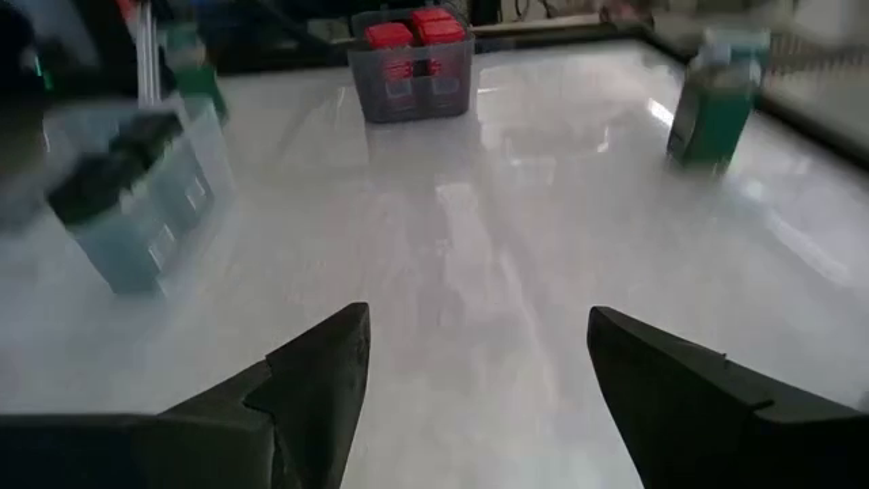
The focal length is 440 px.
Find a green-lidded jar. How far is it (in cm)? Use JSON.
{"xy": [194, 72], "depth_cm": 50.2}
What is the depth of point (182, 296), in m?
0.309
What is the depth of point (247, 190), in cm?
41.9
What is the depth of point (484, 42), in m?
0.741
